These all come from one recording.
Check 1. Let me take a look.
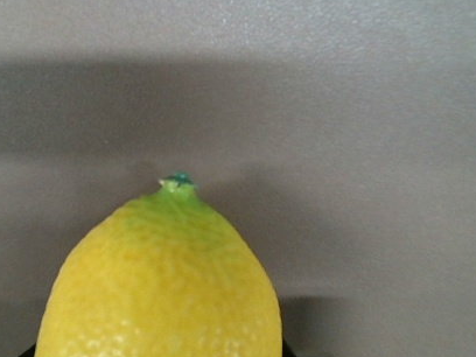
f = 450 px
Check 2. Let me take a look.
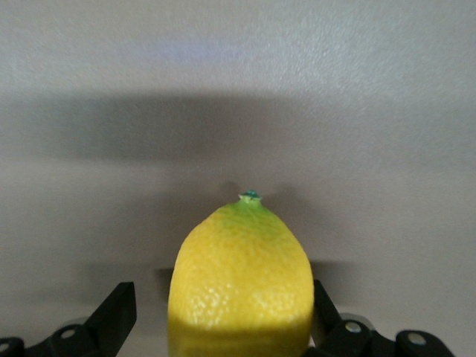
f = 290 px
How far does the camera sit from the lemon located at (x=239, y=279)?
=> 9.7 cm
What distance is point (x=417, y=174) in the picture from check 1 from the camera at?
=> 14.5 cm
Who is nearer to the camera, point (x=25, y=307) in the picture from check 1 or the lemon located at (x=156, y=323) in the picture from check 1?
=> The lemon located at (x=156, y=323) in the picture from check 1
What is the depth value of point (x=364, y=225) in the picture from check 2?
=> 14.5 cm
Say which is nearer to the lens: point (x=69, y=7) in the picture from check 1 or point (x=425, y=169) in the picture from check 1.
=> Point (x=69, y=7) in the picture from check 1
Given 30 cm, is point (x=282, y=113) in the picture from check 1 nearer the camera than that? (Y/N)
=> Y
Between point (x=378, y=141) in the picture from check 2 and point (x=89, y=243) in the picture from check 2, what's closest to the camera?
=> Point (x=378, y=141) in the picture from check 2
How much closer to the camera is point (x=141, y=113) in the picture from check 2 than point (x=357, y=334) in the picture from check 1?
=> 2.5 cm
